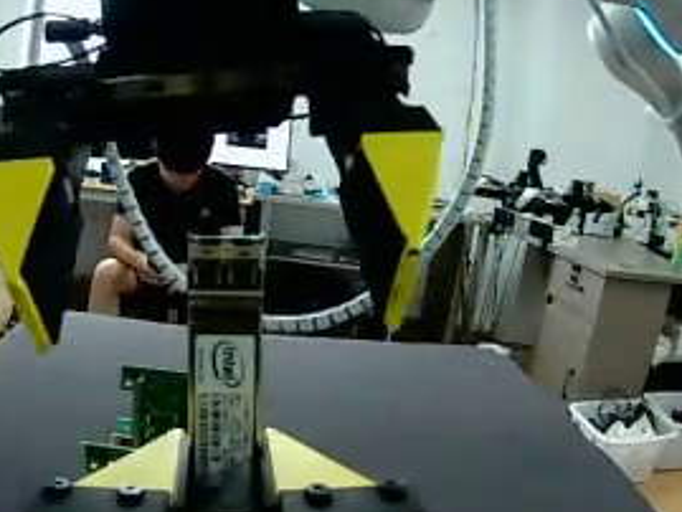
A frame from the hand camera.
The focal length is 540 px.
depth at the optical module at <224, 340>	11.0 centimetres
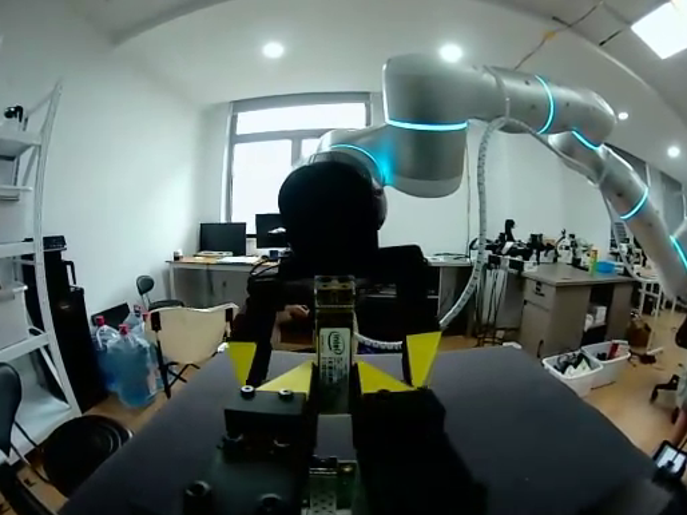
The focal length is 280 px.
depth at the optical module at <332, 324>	10.4 centimetres
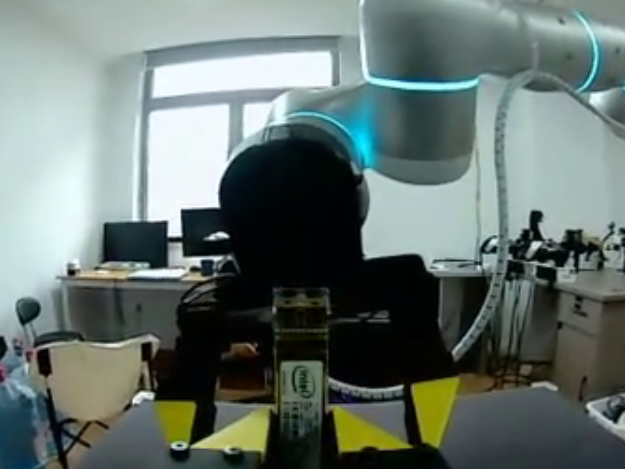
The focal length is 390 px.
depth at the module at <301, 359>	10.1 centimetres
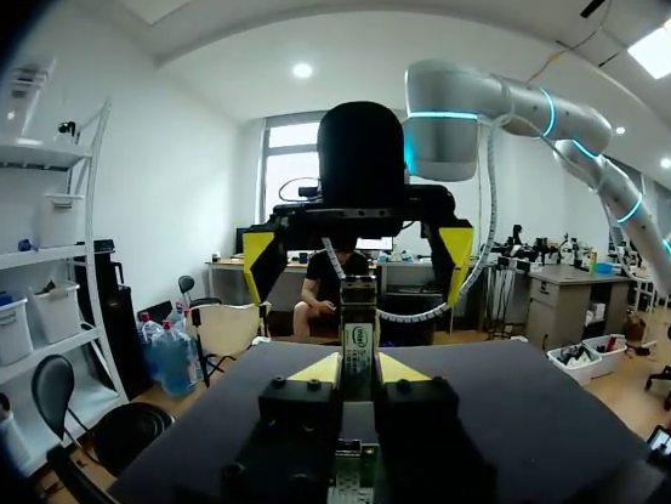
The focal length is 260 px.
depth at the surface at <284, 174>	322.7 centimetres
